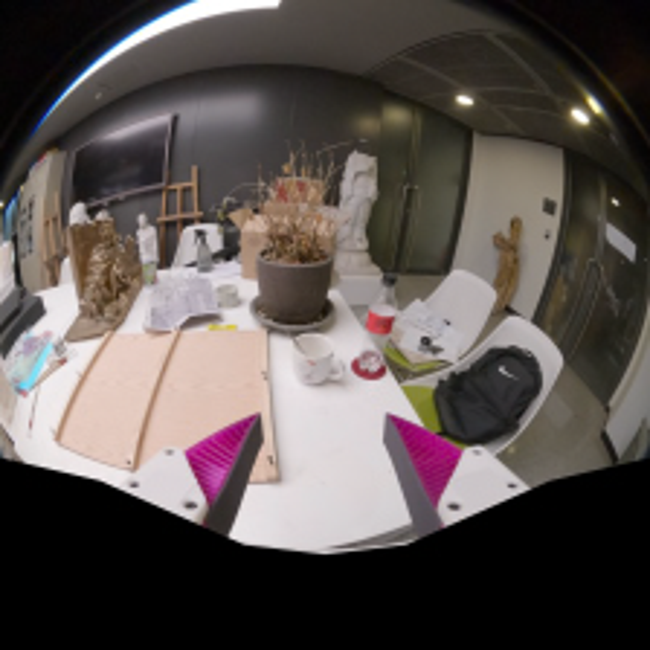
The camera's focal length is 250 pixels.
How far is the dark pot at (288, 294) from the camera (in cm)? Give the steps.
True size ~ 19.0 cm
Opposite edges: (258, 289), (325, 292)
Apparent size = sqrt((325 - 258)**2 + (292 - 289)**2) = 67 px
Distance from the camera = focal length * true size / apparent size = 250 * 19.0 / 67 = 70.9 cm
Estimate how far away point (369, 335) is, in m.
0.55
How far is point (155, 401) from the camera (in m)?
0.44
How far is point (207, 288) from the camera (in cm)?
89.9
